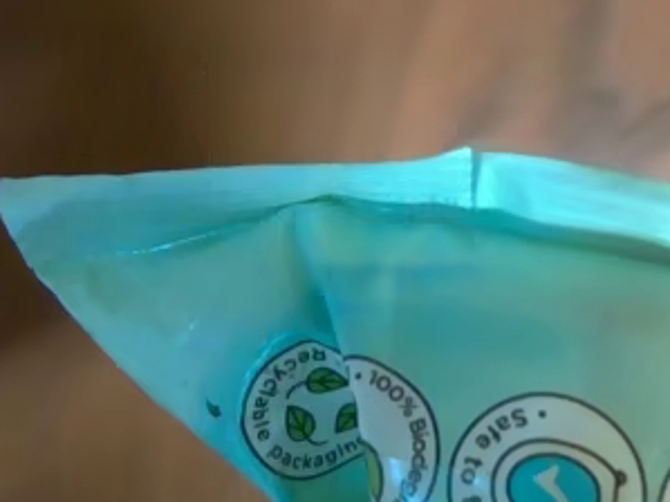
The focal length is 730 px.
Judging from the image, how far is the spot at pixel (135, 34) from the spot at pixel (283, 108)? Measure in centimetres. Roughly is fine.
about 3 centimetres
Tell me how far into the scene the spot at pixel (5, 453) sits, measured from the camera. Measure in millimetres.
about 188 millimetres
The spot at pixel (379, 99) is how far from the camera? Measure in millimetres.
about 174 millimetres
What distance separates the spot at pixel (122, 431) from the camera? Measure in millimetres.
about 190 millimetres
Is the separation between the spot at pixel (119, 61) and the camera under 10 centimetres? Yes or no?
no
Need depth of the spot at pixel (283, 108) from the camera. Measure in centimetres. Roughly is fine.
about 17 centimetres
